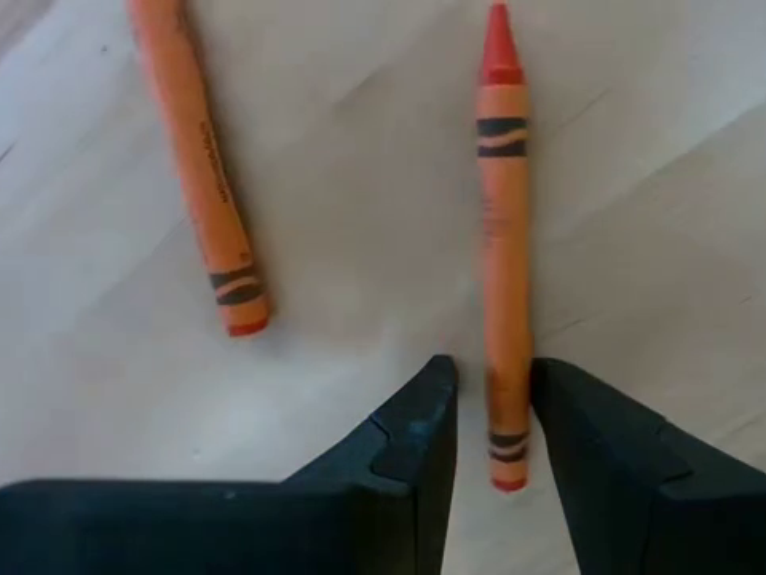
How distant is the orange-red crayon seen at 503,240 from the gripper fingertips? 34 mm from the fingertips.
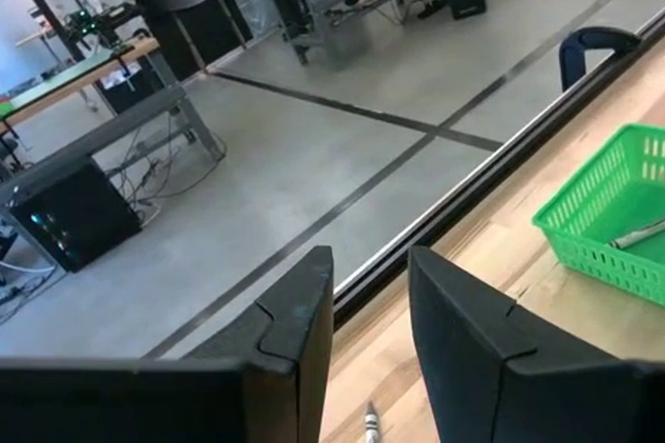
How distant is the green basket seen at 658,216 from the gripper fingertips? 391 mm from the fingertips.
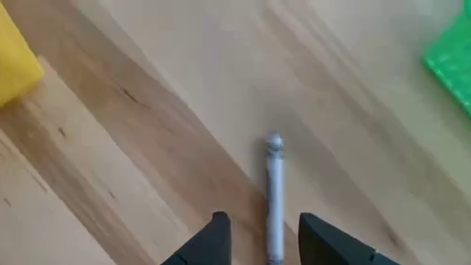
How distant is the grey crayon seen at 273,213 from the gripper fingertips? 60 mm from the fingertips.
